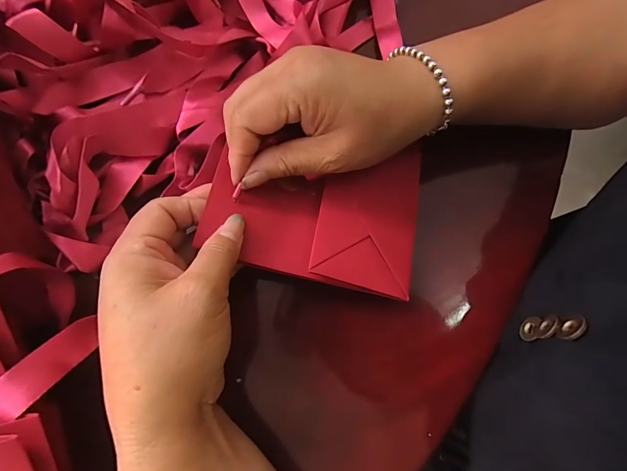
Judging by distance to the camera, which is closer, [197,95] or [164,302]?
[164,302]

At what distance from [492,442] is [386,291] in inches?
4.21

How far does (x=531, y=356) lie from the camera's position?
197mm

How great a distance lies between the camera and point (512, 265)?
0.272 meters

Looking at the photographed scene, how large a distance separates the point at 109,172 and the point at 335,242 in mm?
167

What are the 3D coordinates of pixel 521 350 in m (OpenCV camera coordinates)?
(0.118, 0.065, 0.207)

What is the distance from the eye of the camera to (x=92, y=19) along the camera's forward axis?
0.256 metres

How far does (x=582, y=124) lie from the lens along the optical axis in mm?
277

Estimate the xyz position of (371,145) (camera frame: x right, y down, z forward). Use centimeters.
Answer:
(3.2, -5.0, 20.1)

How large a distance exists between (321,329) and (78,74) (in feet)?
0.820

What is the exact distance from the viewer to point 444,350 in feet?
0.830

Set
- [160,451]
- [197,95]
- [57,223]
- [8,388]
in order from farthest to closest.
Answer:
[197,95]
[57,223]
[8,388]
[160,451]

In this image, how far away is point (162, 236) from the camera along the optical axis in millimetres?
197

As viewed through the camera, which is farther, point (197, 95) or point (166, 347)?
point (197, 95)

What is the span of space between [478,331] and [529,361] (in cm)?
5.6

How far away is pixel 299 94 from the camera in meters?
0.183

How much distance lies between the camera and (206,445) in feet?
0.554

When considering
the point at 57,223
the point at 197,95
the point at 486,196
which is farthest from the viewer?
the point at 486,196

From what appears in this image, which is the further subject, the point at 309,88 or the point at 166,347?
the point at 309,88

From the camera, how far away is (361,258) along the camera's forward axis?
0.232 metres

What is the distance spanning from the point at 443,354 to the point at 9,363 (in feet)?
0.827

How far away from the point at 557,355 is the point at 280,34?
0.916ft

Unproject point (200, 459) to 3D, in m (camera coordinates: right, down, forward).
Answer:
(-0.050, 0.099, 0.162)
